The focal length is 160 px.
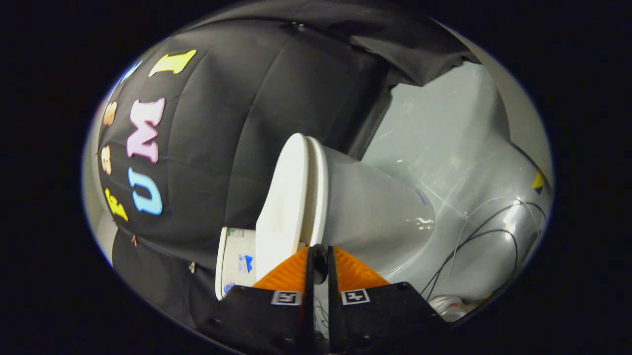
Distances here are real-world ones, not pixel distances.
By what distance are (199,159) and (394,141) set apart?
87.6 cm

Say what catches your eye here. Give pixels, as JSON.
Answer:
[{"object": "closed white plastic toilet lid", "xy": [284, 197]}, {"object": "white ceramic toilet", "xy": [365, 207]}]

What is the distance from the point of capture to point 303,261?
11.5cm

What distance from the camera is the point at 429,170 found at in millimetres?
465

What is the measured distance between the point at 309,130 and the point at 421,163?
0.49 m

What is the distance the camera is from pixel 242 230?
1.838 feet

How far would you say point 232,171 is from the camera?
0.67 m

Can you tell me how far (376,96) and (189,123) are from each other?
0.90m

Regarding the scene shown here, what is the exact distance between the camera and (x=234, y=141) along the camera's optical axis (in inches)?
23.69

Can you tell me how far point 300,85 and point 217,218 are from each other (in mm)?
886

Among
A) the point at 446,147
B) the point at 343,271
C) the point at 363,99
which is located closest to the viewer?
the point at 343,271

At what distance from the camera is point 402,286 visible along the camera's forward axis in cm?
6.6

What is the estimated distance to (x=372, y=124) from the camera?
74.1cm

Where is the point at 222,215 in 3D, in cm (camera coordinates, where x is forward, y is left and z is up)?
(76.5, 54.0, -20.2)

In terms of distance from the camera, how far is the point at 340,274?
0.10 m

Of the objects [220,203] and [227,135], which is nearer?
[227,135]

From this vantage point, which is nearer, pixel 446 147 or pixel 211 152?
pixel 446 147

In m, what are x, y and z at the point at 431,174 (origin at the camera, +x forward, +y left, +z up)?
(0.456, -0.374, 0.036)
